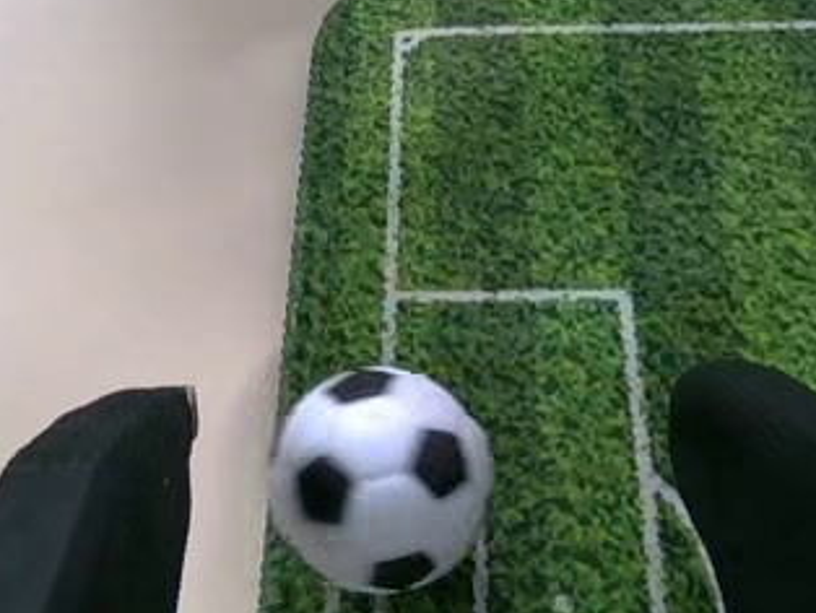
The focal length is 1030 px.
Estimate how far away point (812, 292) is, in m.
0.132
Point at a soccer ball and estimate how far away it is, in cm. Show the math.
Location: (378, 461)
Endpoints: (353, 587), (406, 373)
Apparent size = √((406 − 353)² + (587 − 373)²) = 220 px
True size ≈ 2.3 cm
Depth = focal length × true size ÷ apparent size = 1030 × 2.3 ÷ 220 = 10.8 cm
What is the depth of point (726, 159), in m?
0.144
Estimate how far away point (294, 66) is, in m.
0.161
